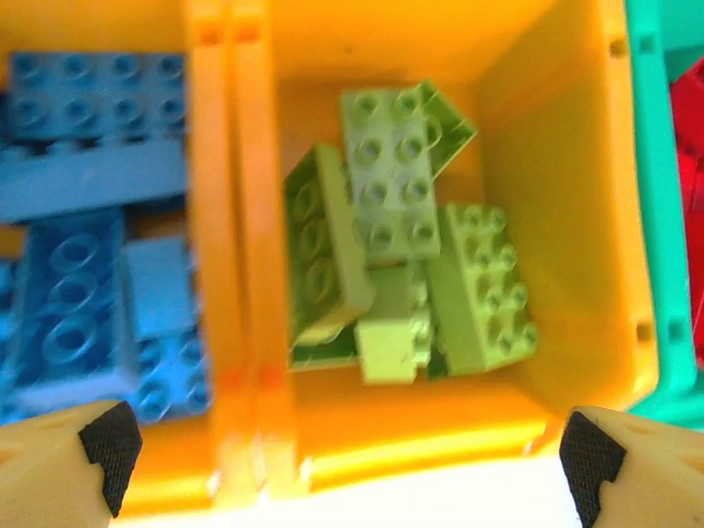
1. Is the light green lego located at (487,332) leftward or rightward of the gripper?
right
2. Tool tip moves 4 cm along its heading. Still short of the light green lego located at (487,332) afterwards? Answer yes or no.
Yes
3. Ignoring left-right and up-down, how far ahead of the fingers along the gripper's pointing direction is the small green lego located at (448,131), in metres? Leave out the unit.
0.110
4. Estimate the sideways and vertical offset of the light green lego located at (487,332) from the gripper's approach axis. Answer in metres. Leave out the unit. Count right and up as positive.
0.052, -0.021
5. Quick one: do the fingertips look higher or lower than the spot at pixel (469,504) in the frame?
Higher
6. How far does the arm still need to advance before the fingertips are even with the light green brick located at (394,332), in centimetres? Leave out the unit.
5.5
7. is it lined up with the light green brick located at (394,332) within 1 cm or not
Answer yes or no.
No
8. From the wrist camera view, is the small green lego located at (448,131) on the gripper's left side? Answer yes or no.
No
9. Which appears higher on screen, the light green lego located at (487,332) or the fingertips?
The light green lego located at (487,332)
